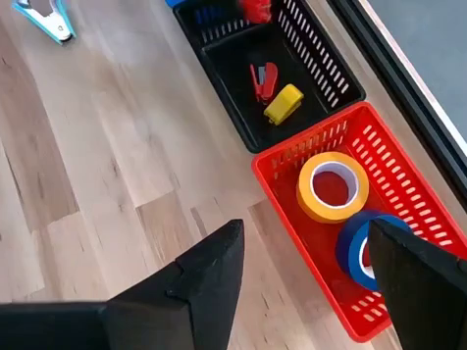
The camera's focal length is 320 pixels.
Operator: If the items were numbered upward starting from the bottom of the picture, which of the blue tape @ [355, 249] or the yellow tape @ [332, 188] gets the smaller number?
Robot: The blue tape
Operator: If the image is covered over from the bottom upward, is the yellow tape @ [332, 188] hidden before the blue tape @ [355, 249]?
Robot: No
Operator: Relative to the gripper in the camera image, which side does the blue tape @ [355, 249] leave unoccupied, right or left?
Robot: Left
